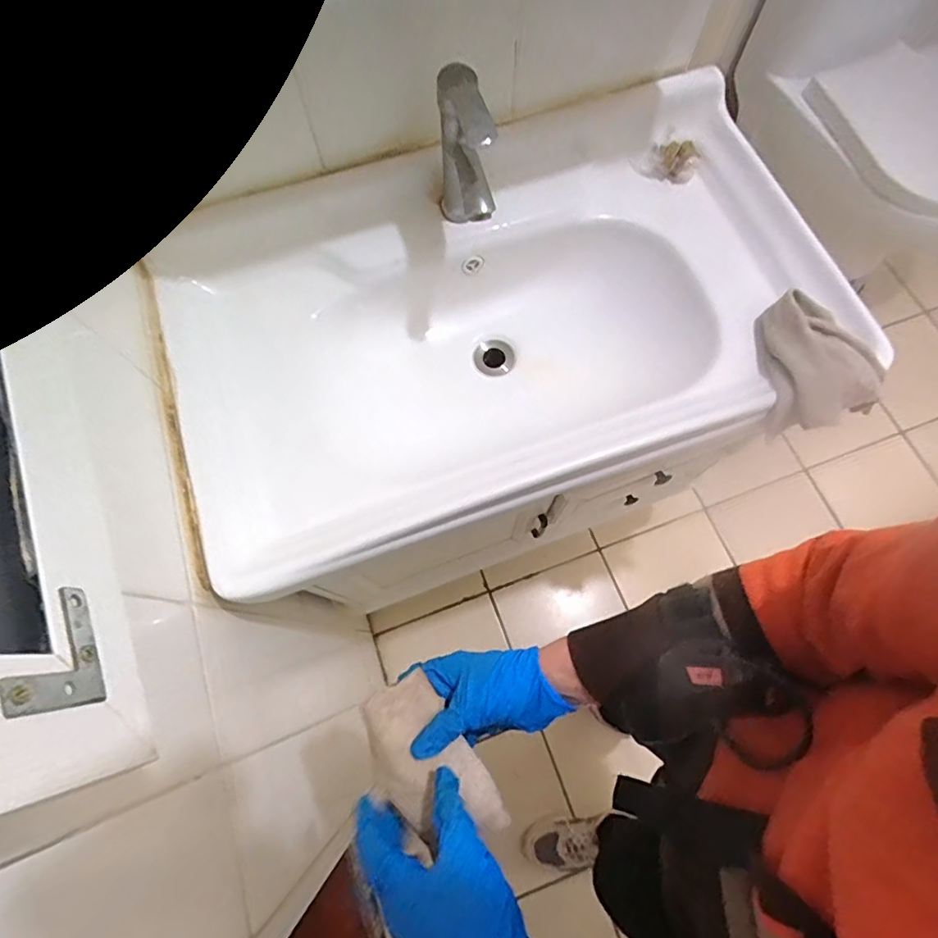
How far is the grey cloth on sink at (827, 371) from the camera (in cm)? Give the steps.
Edges: (803, 293), (804, 430)
Actual span ≈ 16.1 cm
Span in the image = sqrt((804 - 803)^2 + (430 - 293)^2) = 137 px
Focal length ≈ 520 px
Depth = focal length * actual span / span in the image = 520 * 16.1 / 137 = 61.1 cm
